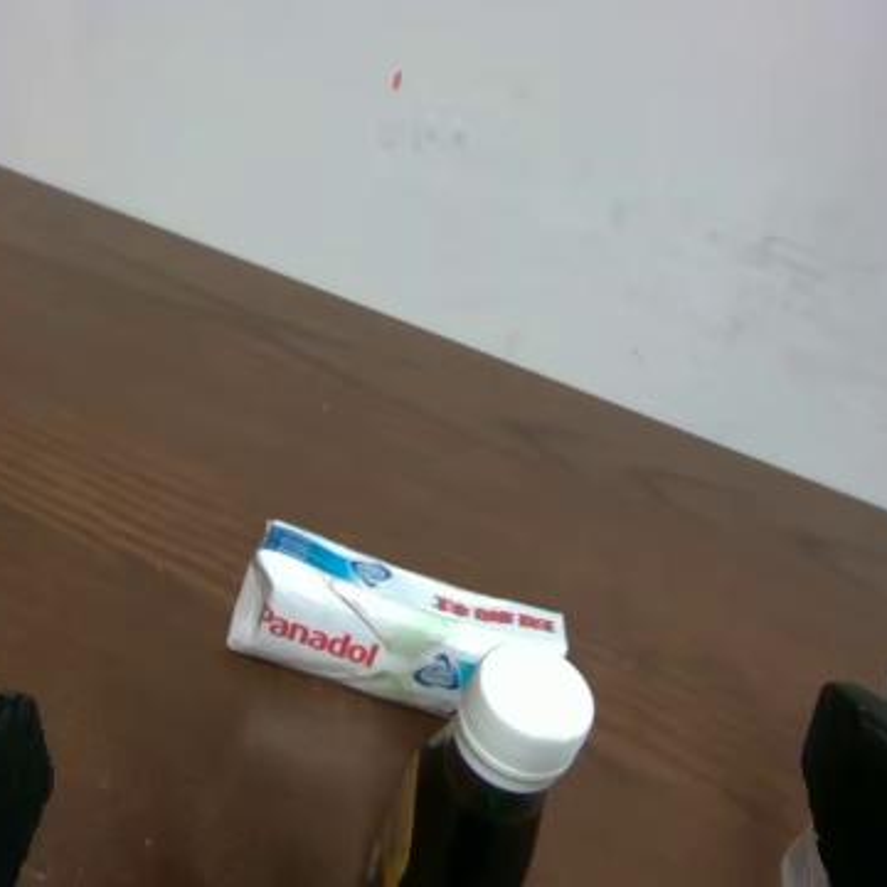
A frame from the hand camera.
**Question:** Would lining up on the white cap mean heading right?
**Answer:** yes

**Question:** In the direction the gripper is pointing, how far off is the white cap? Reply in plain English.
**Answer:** The white cap is 6.6 cm ahead.

